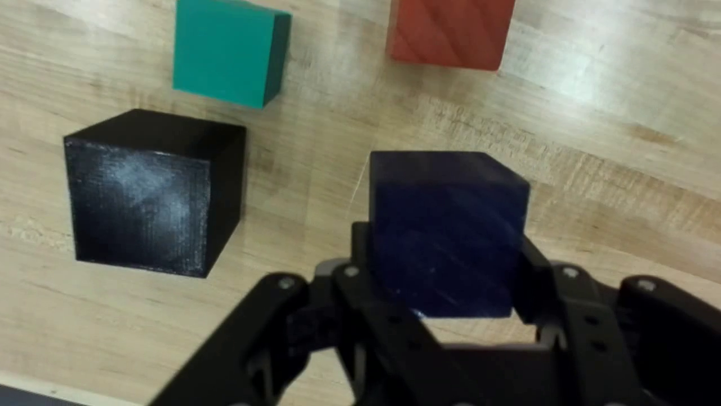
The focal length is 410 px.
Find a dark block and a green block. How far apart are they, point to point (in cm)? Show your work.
Dark block: at (154, 161), depth ≈ 18.9 cm
Green block: at (231, 31), depth ≈ 18.7 cm
Gap across the image ≈ 6.9 cm
Depth gap = 18.9 − 18.7 = 0.2 cm
Total distance = √(gap across the image² + depth gap²) = √(6.9² + 0.2²) = 6.9 cm
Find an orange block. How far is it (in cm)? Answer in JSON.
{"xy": [449, 32], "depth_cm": 18.0}
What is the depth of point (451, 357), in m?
0.081
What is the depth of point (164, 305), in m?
0.308
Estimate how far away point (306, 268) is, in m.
0.292
